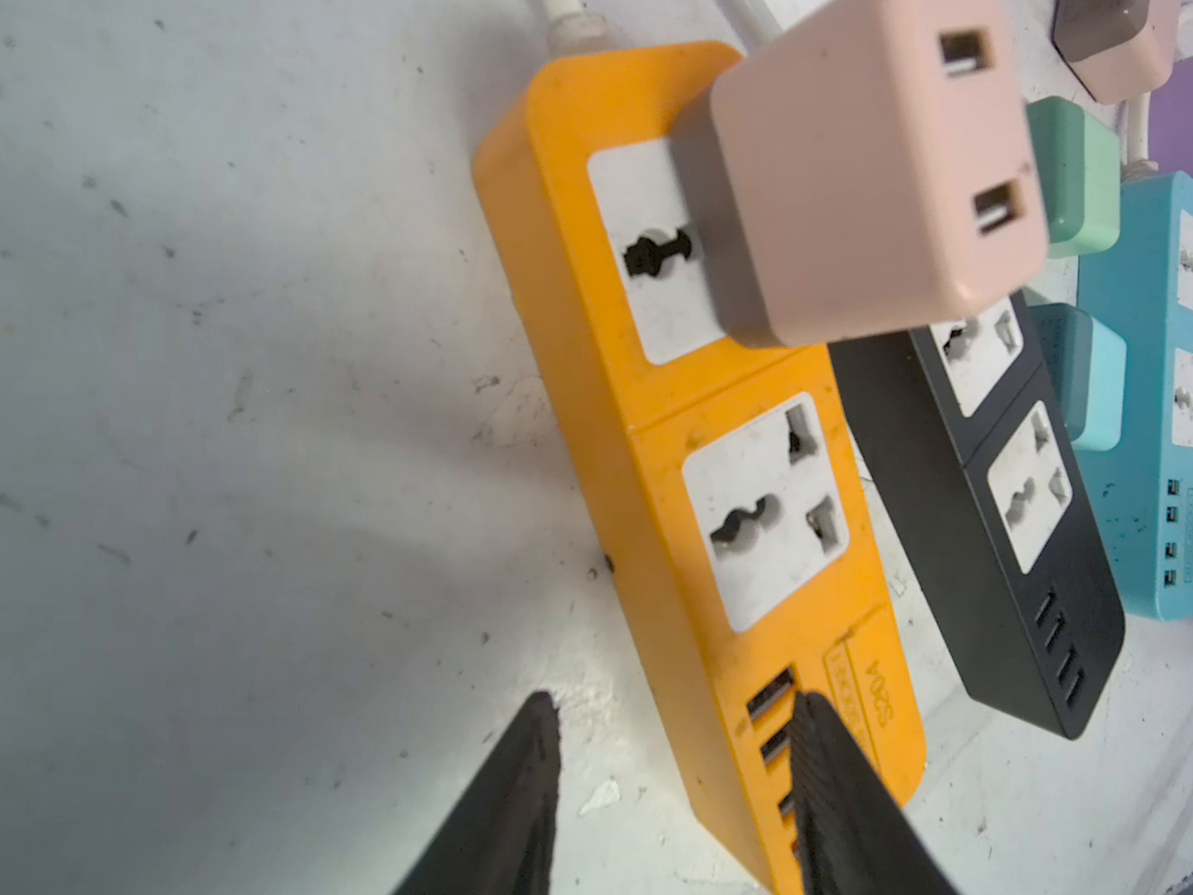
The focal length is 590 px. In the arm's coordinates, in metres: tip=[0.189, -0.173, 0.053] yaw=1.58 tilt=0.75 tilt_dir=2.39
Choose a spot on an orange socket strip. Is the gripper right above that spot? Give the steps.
Orange socket strip: at (678, 421)
Where the gripper would land: (581, 654)
Error right in the picture ≈ 0.003 m
Error up in the picture ≈ 0.047 m
Picture right, in the arm's axes = (cos(yaw), sin(yaw)) = (cos(1.58), sin(1.58)) = (-0.009, 1.000)
Picture up, in the arm's axes = (-sin(yaw), cos(yaw)) = (-1.000, -0.009)
Move = error right × picture right + error up × picture up = 0.003 × (-0.009, 1.000) + 0.047 × (-1.000, -0.009) = (-0.047, 0.003) m
New position = tip + move = (0.189, -0.173) + (-0.047, 0.003) = (0.142, -0.170) m
Distance to move = √((-0.047)² + 0.003²) = 0.047 m
Lined up (within 0.02 m)? 0.047 ≥ 0.02, so no
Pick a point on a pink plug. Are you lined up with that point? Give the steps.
Pink plug: at (876, 147)
Where the gripper would land: (581, 654)
Error right in the picture ≈ 0.006 m
Error up in the picture ≈ 0.077 m
Picture right, in the arm's axes = (cos(yaw), sin(yaw)) = (cos(1.58), sin(1.58)) = (-0.009, 1.000)
Picture up, in the arm's axes = (-sin(yaw), cos(yaw)) = (-1.000, -0.009)
Move = error right × picture right + error up × picture up = 0.006 × (-0.009, 1.000) + 0.077 × (-1.000, -0.009) = (-0.077, 0.005) m
New position = tip + move = (0.189, -0.173) + (-0.077, 0.005) = (0.112, -0.168) m
Distance to move = √((-0.077)² + 0.005²) = 0.077 m
Lined up (within 0.02 m)? 0.077 ≥ 0.02, so no
